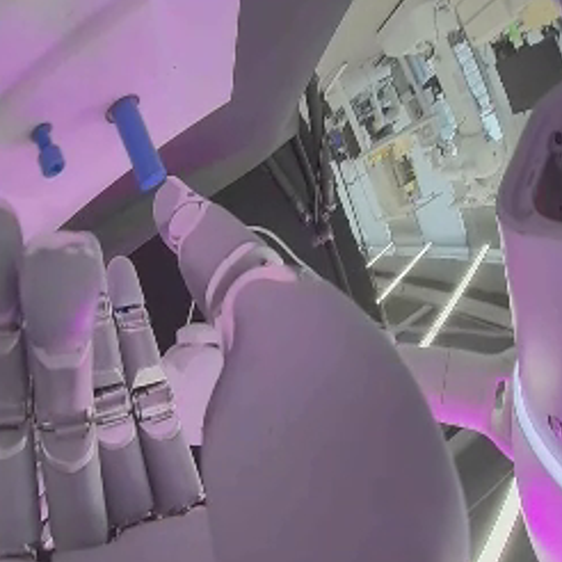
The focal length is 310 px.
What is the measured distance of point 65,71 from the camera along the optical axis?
104 mm

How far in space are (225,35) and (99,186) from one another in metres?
0.143

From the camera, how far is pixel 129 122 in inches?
5.96

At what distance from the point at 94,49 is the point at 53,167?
0.160ft

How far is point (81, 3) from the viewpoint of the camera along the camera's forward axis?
0.273ft

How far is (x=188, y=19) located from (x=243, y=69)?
0.100 meters

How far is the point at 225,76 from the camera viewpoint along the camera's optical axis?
0.224 meters

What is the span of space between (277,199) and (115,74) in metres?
0.603

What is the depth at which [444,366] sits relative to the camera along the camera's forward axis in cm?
45.6

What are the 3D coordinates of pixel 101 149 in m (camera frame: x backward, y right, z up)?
(-0.181, -0.117, 0.076)

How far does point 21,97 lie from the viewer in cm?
9.3

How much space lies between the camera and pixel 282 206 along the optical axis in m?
0.731

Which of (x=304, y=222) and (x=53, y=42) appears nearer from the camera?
(x=53, y=42)

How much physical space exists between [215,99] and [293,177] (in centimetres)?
51.6

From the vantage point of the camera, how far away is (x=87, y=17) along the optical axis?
0.297ft

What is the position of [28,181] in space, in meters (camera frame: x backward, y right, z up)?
(-0.144, -0.148, 0.054)

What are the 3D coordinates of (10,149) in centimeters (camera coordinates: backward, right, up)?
(-11.1, -12.9, 5.9)

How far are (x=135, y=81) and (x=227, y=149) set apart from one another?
0.863 ft

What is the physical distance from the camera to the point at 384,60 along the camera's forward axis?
3.017m
